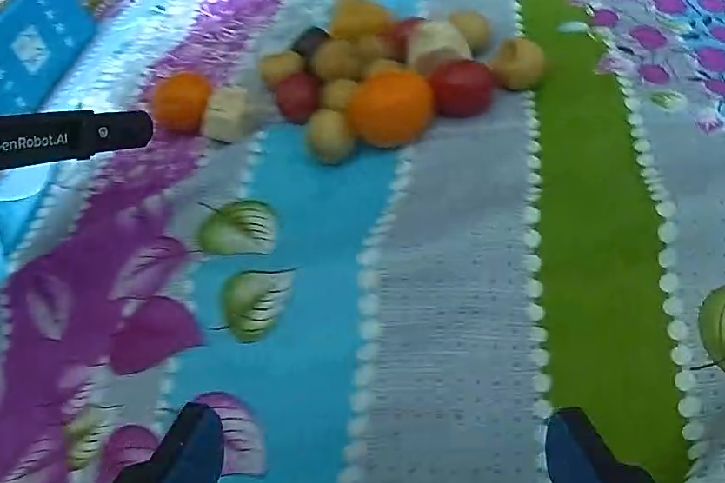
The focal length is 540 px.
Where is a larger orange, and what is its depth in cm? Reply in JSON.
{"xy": [389, 109], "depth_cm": 22.5}
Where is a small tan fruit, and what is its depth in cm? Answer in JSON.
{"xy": [332, 141], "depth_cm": 23.3}
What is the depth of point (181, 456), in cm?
9.0
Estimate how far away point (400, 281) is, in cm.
18.9
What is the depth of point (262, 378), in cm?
18.4
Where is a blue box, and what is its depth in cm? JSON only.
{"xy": [37, 35], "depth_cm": 34.8}
